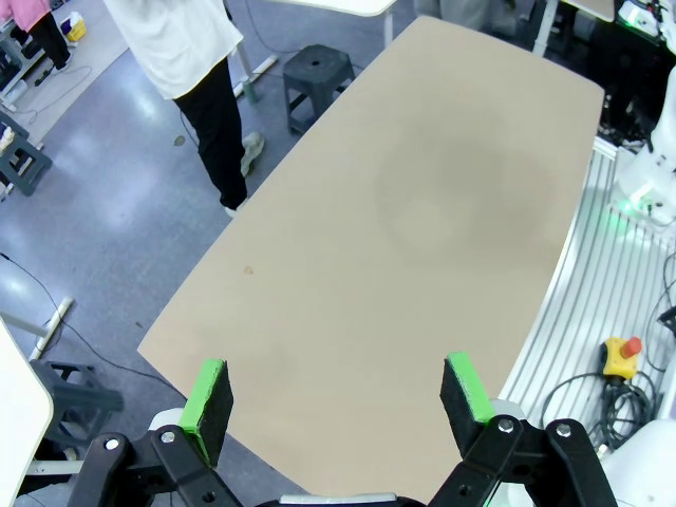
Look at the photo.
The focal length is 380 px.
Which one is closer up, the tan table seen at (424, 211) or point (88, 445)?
the tan table seen at (424, 211)

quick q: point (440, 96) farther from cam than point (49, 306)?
no

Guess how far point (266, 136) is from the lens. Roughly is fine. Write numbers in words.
two hundred two centimetres

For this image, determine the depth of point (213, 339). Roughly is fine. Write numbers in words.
sixty-six centimetres

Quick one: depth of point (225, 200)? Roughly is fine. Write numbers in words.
one hundred sixty-nine centimetres

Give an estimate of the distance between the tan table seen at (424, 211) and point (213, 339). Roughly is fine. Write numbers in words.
forty-six centimetres

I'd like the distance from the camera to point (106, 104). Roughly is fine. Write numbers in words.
two hundred forty-four centimetres

